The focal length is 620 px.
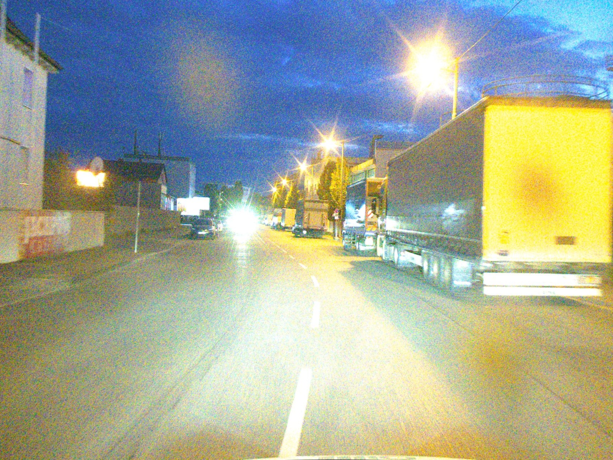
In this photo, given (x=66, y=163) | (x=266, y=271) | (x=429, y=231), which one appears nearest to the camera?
(x=429, y=231)

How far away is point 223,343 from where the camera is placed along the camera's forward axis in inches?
318

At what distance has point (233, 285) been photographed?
1521 centimetres

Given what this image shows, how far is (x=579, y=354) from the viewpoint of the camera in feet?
24.3

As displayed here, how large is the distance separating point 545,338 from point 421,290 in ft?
20.7

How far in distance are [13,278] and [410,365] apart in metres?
11.3

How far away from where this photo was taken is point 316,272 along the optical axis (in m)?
19.2

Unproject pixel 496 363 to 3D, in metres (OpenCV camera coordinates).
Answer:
(2.12, 1.43, 6.83)

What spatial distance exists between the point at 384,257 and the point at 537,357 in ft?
62.5

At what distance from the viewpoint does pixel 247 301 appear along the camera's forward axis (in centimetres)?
1238

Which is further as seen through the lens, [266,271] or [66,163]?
[66,163]

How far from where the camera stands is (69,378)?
624 cm

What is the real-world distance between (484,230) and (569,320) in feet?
7.76

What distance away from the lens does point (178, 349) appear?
768 cm

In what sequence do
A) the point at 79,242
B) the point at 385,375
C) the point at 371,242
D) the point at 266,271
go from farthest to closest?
the point at 371,242, the point at 79,242, the point at 266,271, the point at 385,375

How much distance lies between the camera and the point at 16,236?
1821cm

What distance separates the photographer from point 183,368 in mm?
6604

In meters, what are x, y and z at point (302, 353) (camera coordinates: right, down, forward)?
(-0.04, 1.40, 7.41)

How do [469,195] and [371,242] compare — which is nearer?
[469,195]

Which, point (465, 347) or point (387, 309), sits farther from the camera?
point (387, 309)

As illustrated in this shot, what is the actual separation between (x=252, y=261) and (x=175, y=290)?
10.5 m

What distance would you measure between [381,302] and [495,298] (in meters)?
2.62

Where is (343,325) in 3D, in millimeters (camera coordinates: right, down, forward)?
(574, 1402, 9530)
